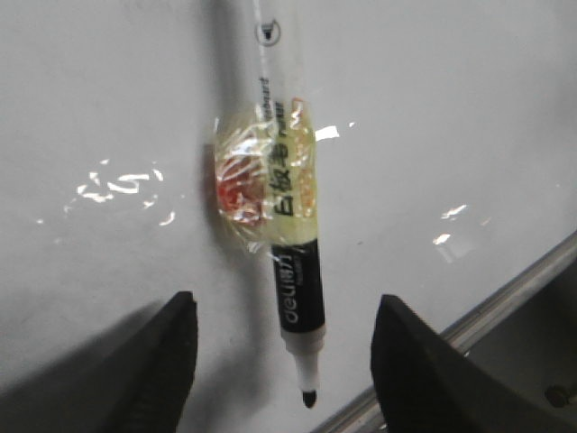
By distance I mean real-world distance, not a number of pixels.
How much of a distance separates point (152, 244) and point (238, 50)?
6.4cm

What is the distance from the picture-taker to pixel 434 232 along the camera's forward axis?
213 millimetres

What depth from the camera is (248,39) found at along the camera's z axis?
138 mm

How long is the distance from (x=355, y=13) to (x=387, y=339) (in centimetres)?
11.5

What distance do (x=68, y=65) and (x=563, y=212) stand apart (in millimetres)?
298

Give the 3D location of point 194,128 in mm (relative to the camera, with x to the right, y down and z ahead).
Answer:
(-29, -21, 134)

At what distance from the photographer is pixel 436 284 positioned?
0.221 metres

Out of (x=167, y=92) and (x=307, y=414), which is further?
(x=307, y=414)

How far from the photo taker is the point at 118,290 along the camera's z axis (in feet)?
0.429

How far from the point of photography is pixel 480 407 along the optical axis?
68mm

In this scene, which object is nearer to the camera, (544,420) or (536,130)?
(544,420)

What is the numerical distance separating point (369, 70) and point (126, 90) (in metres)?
0.092

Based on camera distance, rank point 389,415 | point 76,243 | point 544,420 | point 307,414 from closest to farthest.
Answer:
1. point 544,420
2. point 389,415
3. point 76,243
4. point 307,414

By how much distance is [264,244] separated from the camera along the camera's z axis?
141mm

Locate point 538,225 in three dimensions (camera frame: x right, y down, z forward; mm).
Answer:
(153, 17, 274)

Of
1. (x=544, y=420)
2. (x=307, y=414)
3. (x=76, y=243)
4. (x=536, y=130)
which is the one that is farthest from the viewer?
(x=536, y=130)

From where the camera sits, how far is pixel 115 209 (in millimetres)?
125

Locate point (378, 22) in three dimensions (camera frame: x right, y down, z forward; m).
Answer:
(0.033, -0.066, 0.168)

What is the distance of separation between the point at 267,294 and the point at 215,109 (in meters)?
0.070

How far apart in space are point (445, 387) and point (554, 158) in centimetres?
24.5

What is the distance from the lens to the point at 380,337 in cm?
10.7

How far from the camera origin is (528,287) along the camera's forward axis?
274 millimetres
